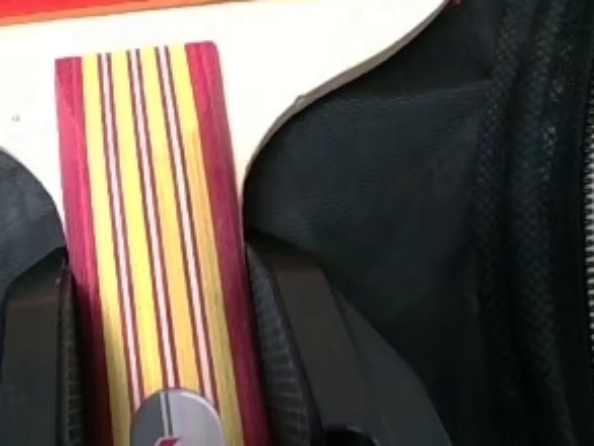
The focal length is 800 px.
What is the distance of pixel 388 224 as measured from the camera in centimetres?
13.5

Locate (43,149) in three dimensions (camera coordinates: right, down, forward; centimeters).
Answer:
(-3.8, -1.1, 11.6)

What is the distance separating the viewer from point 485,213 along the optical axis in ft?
0.455

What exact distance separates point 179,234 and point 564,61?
76mm

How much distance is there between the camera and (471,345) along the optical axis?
13.5 centimetres

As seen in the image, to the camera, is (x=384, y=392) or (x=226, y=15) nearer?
(x=384, y=392)

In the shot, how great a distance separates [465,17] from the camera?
144 millimetres

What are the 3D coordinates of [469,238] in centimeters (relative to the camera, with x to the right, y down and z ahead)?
(2.8, 0.2, 13.9)

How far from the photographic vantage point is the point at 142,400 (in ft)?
0.350

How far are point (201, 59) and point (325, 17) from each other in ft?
0.073

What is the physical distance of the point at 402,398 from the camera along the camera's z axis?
9.3 centimetres

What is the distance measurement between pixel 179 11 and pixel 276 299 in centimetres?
5.3

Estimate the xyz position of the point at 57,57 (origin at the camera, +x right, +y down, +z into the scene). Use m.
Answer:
(-0.038, -0.026, 0.123)

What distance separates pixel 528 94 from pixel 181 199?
65 millimetres

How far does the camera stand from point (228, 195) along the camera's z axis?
0.390 feet

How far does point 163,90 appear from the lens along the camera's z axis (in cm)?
12.2

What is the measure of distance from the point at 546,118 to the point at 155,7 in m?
0.068

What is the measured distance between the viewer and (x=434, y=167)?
0.140m

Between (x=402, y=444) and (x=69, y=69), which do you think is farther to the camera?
(x=69, y=69)

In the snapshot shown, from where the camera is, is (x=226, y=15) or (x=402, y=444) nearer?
(x=402, y=444)

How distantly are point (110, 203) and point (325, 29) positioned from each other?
0.047m
